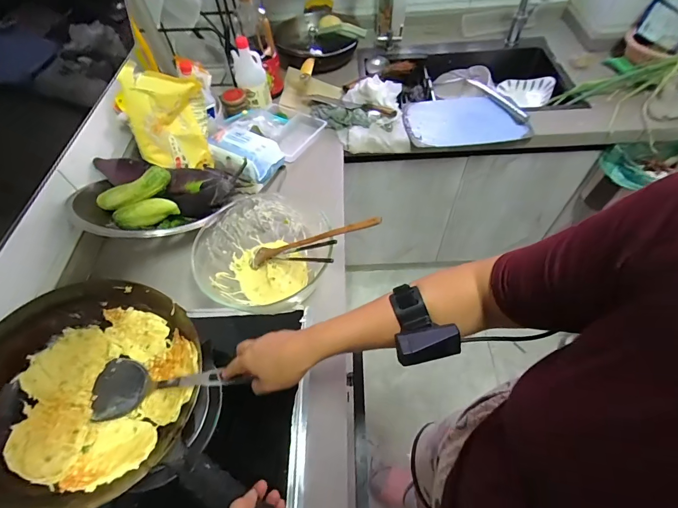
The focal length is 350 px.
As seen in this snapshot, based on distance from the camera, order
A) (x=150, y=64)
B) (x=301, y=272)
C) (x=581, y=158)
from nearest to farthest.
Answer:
(x=301, y=272) < (x=150, y=64) < (x=581, y=158)

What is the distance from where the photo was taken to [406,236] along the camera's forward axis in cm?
134.6

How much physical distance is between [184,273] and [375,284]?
1.02 meters

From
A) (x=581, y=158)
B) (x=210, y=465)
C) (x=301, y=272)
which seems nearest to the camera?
(x=210, y=465)

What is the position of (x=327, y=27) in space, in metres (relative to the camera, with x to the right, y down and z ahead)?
(-0.038, -0.720, 1.113)

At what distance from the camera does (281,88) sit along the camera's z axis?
1.11 m

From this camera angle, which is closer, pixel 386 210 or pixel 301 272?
pixel 301 272

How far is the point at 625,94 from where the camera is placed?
100.4 cm

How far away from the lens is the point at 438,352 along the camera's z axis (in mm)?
377

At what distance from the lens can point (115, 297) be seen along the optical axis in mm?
589

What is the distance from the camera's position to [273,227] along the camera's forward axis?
2.551 feet

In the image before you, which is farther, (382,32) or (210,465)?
(382,32)

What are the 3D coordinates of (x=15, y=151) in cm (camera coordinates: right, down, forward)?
(-99.2, -31.4, 107.3)

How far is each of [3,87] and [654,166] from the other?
179.0cm

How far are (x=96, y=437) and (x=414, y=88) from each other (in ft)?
3.99

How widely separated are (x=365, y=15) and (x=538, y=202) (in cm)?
89.1

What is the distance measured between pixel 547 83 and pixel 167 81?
3.885ft

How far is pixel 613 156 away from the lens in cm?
99.2

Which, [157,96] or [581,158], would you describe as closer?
[157,96]

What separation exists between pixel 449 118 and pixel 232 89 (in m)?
0.64

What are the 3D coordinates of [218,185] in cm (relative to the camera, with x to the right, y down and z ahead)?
(-27.3, -15.5, 79.7)

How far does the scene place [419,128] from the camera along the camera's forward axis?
3.306 feet

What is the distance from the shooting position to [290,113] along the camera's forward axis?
42.61 inches
